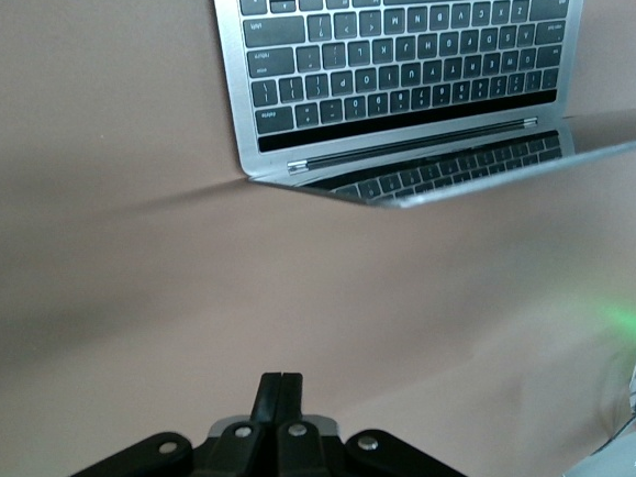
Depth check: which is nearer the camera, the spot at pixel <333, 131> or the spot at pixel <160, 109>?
The spot at pixel <160, 109>
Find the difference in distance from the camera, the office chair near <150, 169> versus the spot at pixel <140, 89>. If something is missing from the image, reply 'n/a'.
n/a
